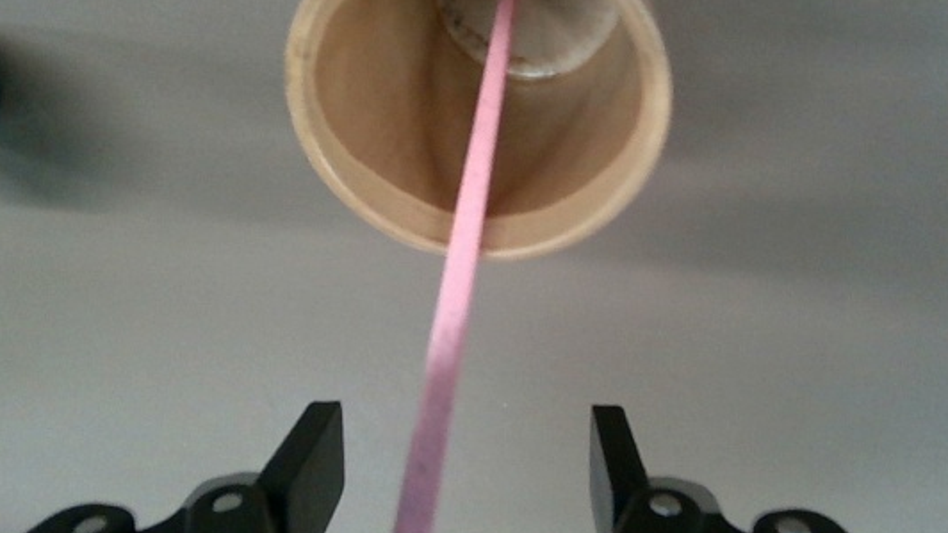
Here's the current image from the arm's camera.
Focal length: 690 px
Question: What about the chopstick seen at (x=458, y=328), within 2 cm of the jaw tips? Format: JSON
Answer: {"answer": false}

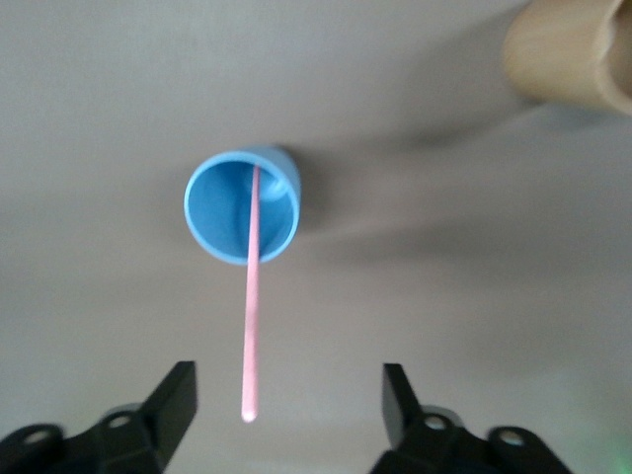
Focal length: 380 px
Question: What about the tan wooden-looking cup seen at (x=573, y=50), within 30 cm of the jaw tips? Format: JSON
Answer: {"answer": true}

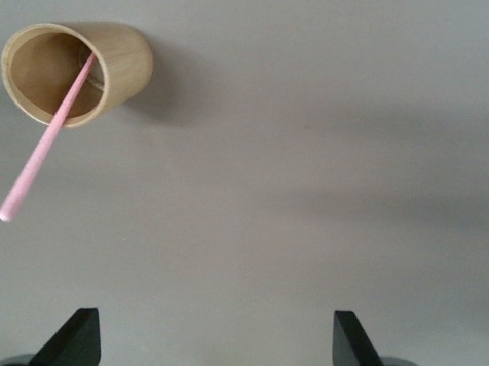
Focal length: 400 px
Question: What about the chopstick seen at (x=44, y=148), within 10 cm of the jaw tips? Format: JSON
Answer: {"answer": false}

